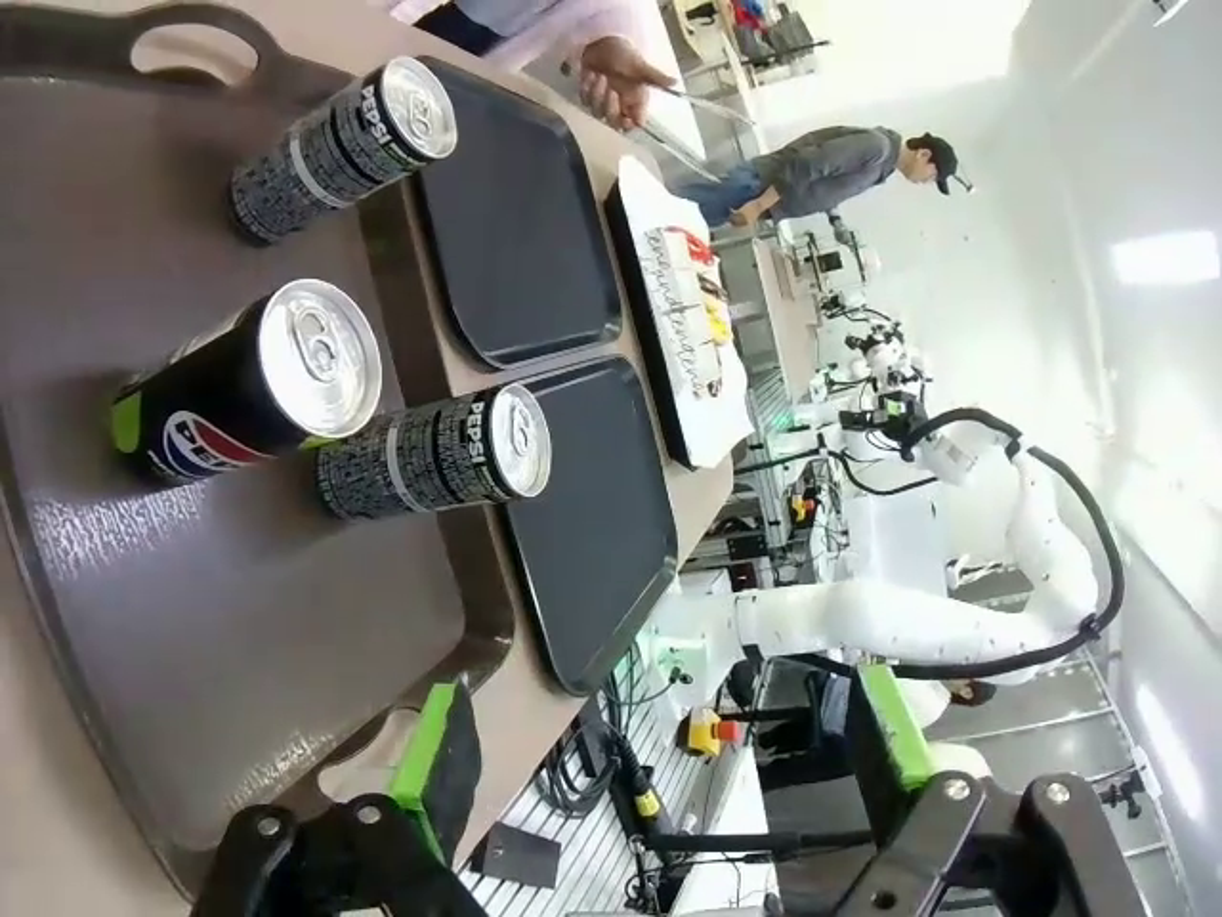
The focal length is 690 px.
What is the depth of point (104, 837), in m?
0.189
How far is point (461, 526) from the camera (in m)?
0.435
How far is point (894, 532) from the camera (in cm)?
278.6
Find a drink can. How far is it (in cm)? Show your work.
Position in the image: (464, 449)
Opposite edges: (420, 408), (444, 506)
Span in pixels = √((444 − 420)² + (506 − 408)²) = 101 px
Physical span ≈ 4.6 cm
Distance from the camera = focal length × physical span ÷ span in pixels = 690 × 4.6 ÷ 101 = 31.4 cm
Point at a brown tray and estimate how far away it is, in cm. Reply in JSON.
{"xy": [231, 629], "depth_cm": 27.3}
